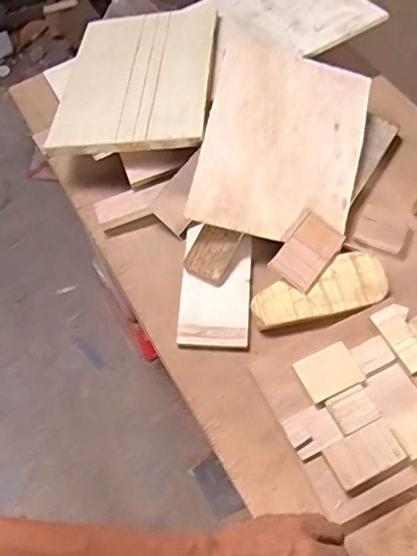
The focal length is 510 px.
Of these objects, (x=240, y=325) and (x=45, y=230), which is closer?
(x=240, y=325)

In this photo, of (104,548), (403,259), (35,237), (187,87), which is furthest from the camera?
(35,237)

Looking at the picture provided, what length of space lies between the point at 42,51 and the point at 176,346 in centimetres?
182.6

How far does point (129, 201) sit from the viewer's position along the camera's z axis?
0.72 m

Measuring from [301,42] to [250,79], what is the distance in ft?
0.41

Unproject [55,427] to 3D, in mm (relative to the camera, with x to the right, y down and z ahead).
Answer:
(-424, 413, 1397)

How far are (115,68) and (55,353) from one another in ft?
2.95

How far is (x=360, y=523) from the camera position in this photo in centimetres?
53.6

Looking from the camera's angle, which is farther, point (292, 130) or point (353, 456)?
point (292, 130)

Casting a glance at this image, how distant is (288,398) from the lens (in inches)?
22.89

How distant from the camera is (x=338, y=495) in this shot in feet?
1.75

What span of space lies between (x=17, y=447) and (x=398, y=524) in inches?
44.13

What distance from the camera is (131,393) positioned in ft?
4.64

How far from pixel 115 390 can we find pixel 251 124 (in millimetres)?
943

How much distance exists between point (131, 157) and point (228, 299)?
0.812 feet

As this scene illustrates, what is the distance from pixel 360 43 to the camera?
1.10 m

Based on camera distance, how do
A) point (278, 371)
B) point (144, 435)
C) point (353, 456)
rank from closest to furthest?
point (353, 456) → point (278, 371) → point (144, 435)

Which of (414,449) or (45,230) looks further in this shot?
(45,230)

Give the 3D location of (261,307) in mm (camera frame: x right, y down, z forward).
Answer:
(65, 36, 639)

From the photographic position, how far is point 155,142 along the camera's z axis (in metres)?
0.70

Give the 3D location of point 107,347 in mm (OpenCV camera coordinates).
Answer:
(-288, 200, 1453)

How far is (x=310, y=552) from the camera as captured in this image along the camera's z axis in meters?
0.43

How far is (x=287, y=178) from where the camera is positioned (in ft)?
2.26
